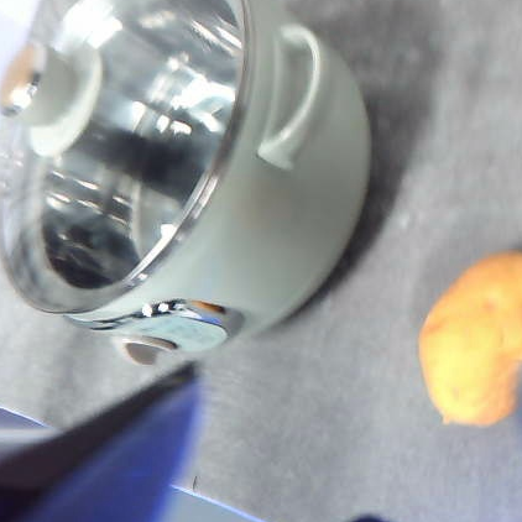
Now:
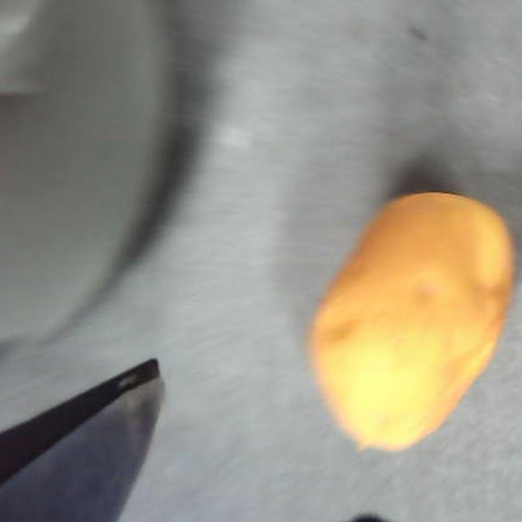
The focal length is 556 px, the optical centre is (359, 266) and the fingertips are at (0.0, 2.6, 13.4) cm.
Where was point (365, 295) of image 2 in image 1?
[452, 304]
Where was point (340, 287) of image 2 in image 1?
[440, 301]
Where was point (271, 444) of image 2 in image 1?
[392, 430]
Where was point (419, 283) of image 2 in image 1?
[487, 298]
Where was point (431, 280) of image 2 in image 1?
[495, 296]
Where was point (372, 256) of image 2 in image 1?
[462, 283]
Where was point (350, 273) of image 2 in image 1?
[446, 293]
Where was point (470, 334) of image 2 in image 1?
[516, 334]
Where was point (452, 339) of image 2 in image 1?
[503, 336]
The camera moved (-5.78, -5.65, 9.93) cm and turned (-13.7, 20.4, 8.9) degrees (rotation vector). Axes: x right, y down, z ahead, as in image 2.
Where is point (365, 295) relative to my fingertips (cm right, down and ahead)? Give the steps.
Same point in image 1: (452, 304)
Lens distortion: small
Without the rotation = (452, 304) rotated by (13.7, -20.4, -8.9) degrees = (246, 170)
Disparity in y = 170 - 295 = -125 px
Pixels from centre = 170 - 266 = -96 px
Depth = (focal length × move down - pixels from centre × move ahead) / disparity = (556 × (-5.65) - (-96) × 9.93) / (-125) = (-3141.4 - (-953.28)) / (-125) = -2188.12 / (-125) = 17.5 cm
Right of the camera = (x - centre x) × depth / focal length = (365 - 359) × 17.5 / 556 = 0.2 cm
Down from the camera = (y - centre y) × depth / focal length = (295 - 266) × 17.5 / 556 = 0.9 cm
From the fingertips = (right, down, depth) - fingertips = (0.2, 0.9, 17.5) - (0.0, 2.6, 13.4) = (0.2, -1.7, 4.1) cm
Would the fingertips close on that exact spot? no
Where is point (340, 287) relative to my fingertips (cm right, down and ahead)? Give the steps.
Same point in image 1: (440, 301)
Lens distortion: small
Without the rotation = (440, 301) rotated by (13.7, -20.4, -8.9) degrees = (233, 168)
Disparity in y = 168 - 287 = -119 px
Pixels from centre = 168 - 266 = -98 px
Depth = (focal length × move down - pixels from centre × move ahead) / disparity = (556 × (-5.65) - (-98) × 9.93) / (-119) = (-3141.4 - (-973.14)) / (-119) = -2168.26 / (-119) = 18.2 cm
Right of the camera = (x - centre x) × depth / focal length = (340 - 359) × 18.2 / 556 = -0.6 cm
Down from the camera = (y - centre y) × depth / focal length = (287 - 266) × 18.2 / 556 = 0.7 cm
From the fingertips = (right, down, depth) - fingertips = (-0.6, 0.7, 18.2) - (0.0, 2.6, 13.4) = (-0.6, -1.9, 4.8) cm
Would the fingertips close on that exact spot? no
